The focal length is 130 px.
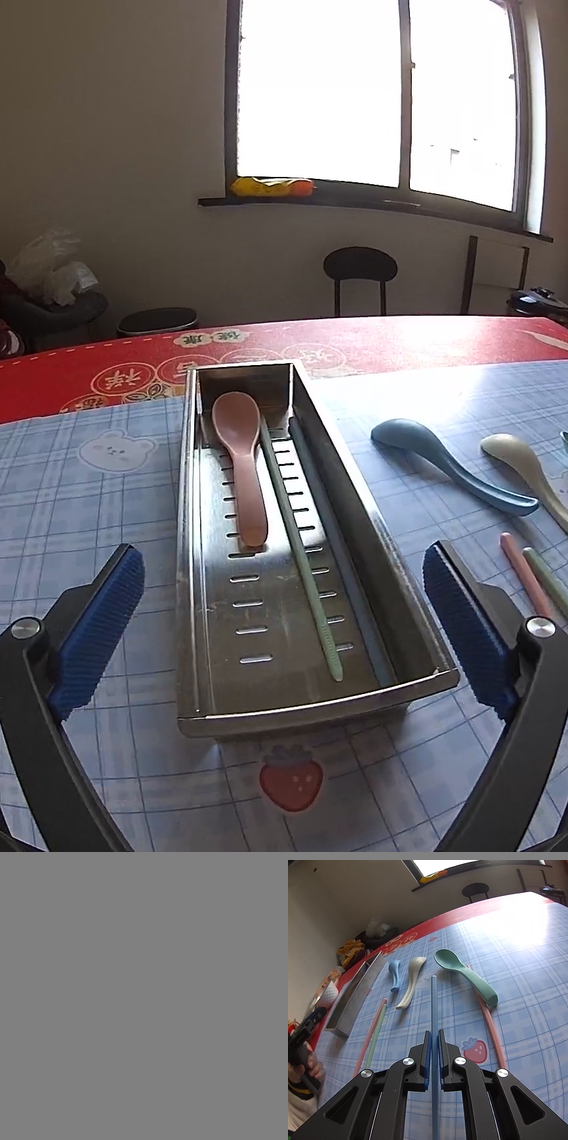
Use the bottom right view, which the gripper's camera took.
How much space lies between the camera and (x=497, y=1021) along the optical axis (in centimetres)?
12.7

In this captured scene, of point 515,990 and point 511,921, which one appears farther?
point 511,921

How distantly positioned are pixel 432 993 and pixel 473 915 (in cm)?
34.0

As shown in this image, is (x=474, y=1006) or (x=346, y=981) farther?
(x=346, y=981)

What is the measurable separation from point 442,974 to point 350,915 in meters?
1.484

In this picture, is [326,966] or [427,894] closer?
[326,966]

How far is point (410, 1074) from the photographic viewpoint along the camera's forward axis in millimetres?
67

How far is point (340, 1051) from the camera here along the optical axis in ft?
0.810

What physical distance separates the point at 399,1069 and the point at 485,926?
325 mm

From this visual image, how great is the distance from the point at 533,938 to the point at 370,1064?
1.145 ft

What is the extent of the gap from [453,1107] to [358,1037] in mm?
219

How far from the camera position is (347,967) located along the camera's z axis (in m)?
0.848

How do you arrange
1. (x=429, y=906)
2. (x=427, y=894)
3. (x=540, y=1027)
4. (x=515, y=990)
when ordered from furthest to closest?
(x=429, y=906)
(x=427, y=894)
(x=515, y=990)
(x=540, y=1027)

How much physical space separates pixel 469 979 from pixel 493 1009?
4.7cm

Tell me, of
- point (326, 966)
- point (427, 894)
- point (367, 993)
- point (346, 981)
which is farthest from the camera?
point (427, 894)

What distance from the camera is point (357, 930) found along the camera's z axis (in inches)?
47.30

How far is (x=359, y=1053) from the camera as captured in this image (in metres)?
0.206

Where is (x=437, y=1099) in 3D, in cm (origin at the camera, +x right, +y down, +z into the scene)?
(0.8, 8.7, 9.4)

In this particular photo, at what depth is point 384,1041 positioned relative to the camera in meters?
0.193

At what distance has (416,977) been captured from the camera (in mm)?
245

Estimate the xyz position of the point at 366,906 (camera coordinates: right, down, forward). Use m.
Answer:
(-0.633, -0.948, 1.005)

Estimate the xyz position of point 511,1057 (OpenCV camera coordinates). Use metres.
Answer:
(0.076, 0.053, 0.097)

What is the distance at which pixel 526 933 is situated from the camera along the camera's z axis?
0.595 feet
